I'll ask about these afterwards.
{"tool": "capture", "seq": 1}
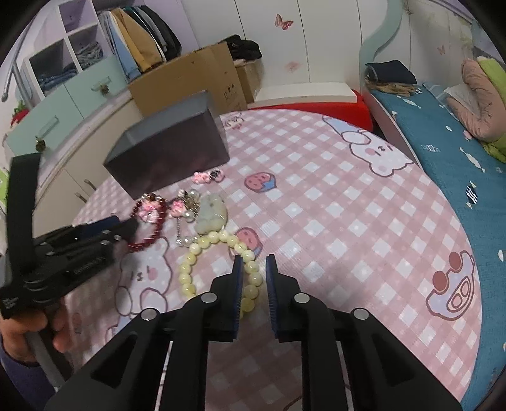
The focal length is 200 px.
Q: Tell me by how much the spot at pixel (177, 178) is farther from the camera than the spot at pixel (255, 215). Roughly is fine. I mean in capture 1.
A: It's 55 mm farther away.
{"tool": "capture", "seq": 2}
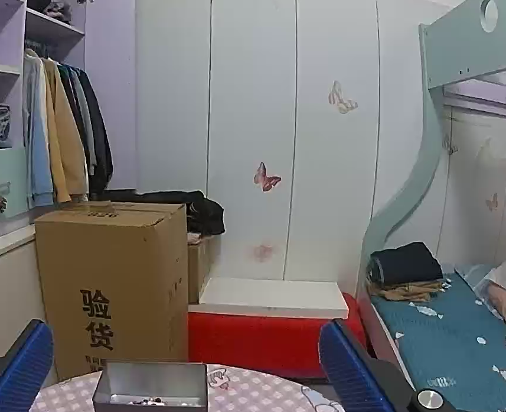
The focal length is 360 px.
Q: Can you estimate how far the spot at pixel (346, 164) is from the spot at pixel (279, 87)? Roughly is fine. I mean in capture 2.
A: Roughly 469 mm.
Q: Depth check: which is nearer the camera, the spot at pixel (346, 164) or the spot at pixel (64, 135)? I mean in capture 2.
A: That would be the spot at pixel (64, 135).
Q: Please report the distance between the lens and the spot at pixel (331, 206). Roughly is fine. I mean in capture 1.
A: Approximately 150 mm.
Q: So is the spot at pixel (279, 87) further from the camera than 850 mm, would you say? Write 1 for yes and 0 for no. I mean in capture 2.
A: 1
